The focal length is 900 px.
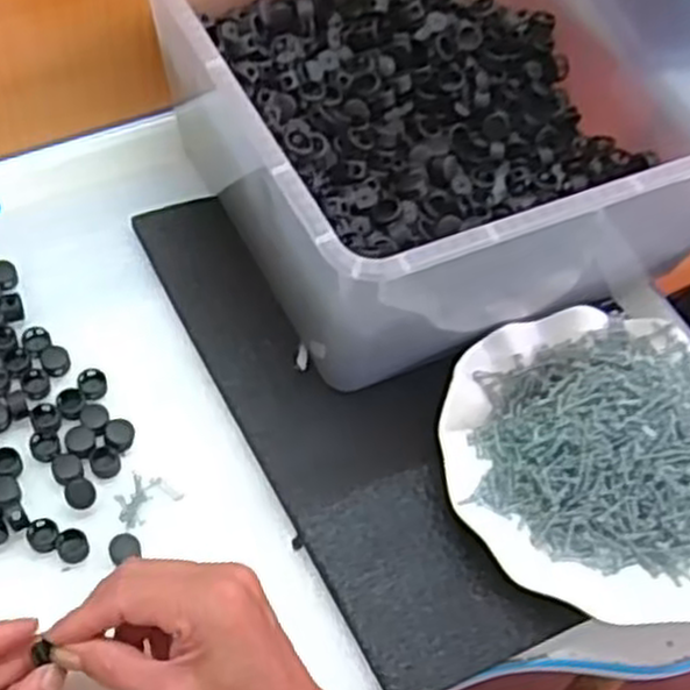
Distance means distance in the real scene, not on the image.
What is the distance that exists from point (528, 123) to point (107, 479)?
0.368 meters

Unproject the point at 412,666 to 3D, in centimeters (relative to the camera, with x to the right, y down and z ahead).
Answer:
(3.4, 16.0, 43.6)

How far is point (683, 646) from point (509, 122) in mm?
349

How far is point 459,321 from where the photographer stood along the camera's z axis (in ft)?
1.725

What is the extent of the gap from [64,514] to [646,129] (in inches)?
17.00

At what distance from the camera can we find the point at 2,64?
22.69 inches

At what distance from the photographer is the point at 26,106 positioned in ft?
1.992

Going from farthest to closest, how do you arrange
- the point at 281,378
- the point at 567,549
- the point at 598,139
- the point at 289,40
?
the point at 598,139, the point at 289,40, the point at 281,378, the point at 567,549

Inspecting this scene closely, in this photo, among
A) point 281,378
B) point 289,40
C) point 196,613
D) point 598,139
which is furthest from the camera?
point 598,139

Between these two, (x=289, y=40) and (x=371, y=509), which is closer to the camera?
(x=371, y=509)

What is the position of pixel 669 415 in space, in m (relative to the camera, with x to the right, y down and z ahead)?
(0.168, 0.041, 0.499)

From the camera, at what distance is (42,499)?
463mm

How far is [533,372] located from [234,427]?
171mm

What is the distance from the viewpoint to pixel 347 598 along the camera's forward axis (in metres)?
0.454

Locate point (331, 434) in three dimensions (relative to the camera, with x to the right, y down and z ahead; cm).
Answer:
(-0.9, 5.2, 51.0)

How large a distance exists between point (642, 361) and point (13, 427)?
0.352m

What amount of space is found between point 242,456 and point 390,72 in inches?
11.03

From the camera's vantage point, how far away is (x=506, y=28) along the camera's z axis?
2.167ft

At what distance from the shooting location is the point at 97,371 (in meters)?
0.514

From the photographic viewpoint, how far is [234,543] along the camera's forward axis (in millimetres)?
473

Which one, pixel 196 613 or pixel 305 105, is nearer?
pixel 196 613

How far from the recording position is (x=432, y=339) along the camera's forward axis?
523 millimetres
